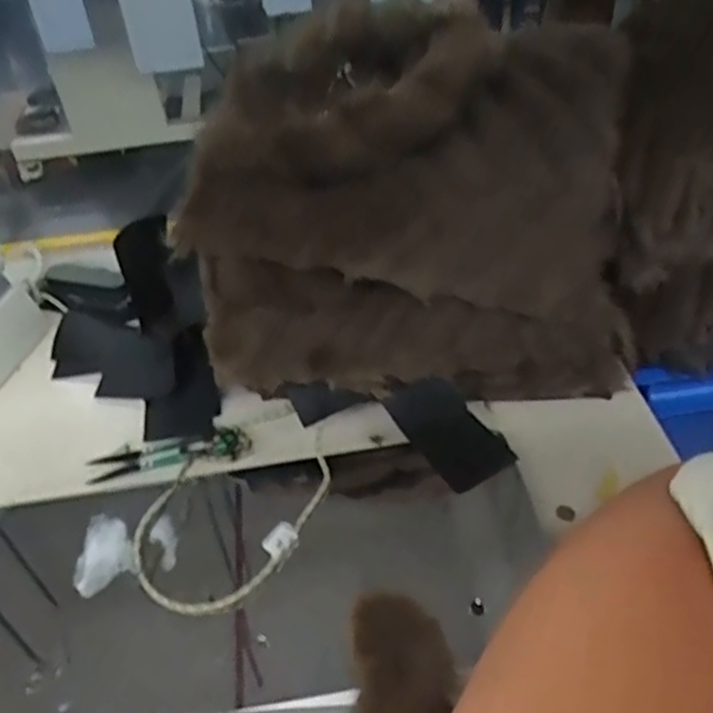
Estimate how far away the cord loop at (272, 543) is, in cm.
43.7
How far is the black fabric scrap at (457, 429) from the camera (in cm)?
47.2
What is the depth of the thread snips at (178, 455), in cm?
50.3
